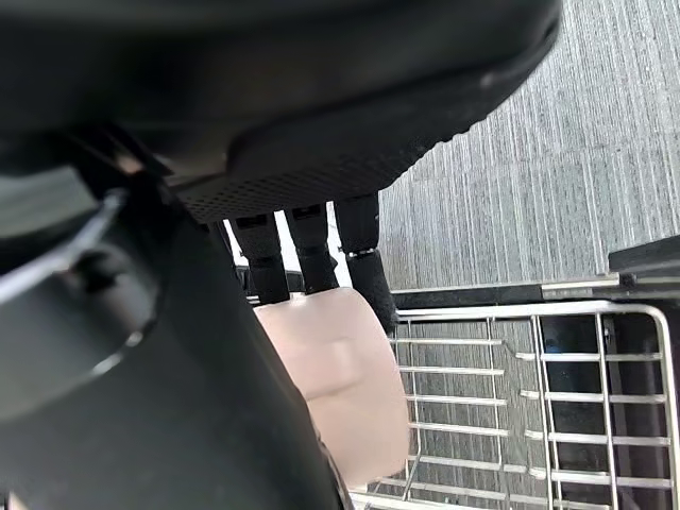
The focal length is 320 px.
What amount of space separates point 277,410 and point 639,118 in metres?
0.654

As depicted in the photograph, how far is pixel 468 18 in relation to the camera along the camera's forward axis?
50 mm

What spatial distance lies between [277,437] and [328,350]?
4.6cm

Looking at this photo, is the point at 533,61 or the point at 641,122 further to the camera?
the point at 641,122

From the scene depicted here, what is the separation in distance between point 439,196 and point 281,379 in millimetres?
588

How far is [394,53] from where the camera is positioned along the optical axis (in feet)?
0.171

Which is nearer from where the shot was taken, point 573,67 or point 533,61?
point 533,61

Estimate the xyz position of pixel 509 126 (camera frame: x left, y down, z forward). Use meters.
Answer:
(-0.293, -0.238, 0.550)

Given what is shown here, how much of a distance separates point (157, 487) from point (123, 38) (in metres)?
0.069

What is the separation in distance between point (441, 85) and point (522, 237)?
55.2 centimetres

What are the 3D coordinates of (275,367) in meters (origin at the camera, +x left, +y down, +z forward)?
(0.015, 0.024, 0.074)

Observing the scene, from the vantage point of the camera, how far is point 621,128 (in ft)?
1.565

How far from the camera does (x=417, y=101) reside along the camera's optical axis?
6.3 cm

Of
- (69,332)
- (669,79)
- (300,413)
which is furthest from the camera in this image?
(669,79)

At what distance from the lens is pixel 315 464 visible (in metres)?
0.079

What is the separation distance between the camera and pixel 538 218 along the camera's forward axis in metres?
0.524

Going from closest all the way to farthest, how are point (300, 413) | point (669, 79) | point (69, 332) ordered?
point (69, 332) < point (300, 413) < point (669, 79)

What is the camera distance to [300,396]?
83mm

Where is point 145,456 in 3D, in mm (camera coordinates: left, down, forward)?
(33, 32, 54)

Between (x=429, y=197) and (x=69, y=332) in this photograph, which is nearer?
(x=69, y=332)

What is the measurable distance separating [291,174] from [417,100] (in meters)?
0.031

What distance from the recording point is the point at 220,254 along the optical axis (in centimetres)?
6.3

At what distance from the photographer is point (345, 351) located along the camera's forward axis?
0.378ft
